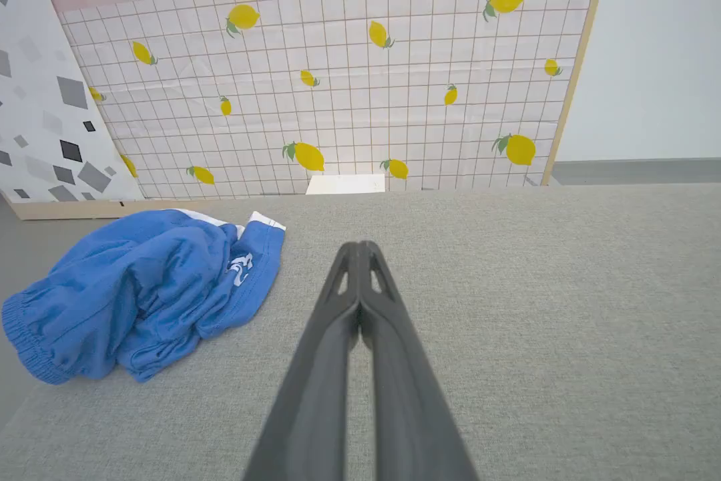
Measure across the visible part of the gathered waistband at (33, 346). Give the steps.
Actual size ≈ 7.1 cm
Edges: (5, 302), (57, 383)
Size in the image = √((57 − 5)² + (383 − 302)²) = 96 px
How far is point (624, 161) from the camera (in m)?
1.055
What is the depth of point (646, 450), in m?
0.176
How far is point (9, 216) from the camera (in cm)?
124.4
